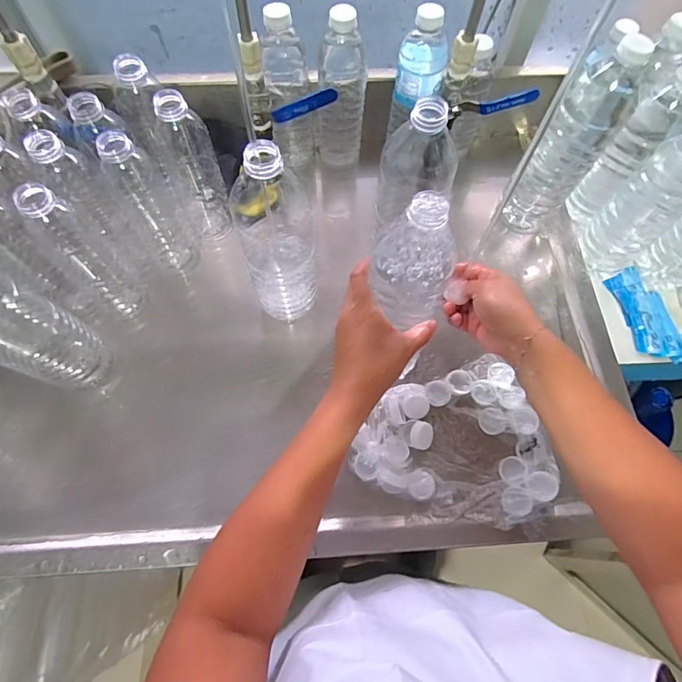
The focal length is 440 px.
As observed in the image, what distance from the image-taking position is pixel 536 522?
47.7 centimetres

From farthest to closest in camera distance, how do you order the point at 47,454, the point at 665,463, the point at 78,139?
the point at 47,454
the point at 78,139
the point at 665,463

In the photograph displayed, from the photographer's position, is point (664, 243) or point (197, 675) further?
point (664, 243)

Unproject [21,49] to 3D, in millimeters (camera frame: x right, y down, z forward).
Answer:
(-348, -317, 476)

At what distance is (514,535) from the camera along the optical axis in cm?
47.9

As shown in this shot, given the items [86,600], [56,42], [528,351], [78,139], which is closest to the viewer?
[528,351]

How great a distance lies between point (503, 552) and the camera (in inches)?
50.25

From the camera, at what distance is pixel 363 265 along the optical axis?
0.424 meters

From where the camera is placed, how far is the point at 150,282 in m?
0.645

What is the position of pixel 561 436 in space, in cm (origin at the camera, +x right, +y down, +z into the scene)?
(19.6, 8.5, 38.9)

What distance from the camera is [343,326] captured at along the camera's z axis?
416 mm

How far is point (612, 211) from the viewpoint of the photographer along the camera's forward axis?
568 millimetres

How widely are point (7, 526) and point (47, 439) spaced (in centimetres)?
10.3

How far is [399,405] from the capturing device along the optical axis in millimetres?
516

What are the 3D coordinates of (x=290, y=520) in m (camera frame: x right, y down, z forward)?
(-0.041, 0.146, 0.356)

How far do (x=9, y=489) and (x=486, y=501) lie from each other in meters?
0.561

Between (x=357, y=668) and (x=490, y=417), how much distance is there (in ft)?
1.183

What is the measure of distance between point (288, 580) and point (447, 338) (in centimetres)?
34.5

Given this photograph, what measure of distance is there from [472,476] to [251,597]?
0.286 m

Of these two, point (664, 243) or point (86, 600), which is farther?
point (86, 600)

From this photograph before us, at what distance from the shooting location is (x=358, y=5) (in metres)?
0.607

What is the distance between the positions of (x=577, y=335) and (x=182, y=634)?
1.795 feet

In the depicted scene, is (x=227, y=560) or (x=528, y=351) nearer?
(x=227, y=560)
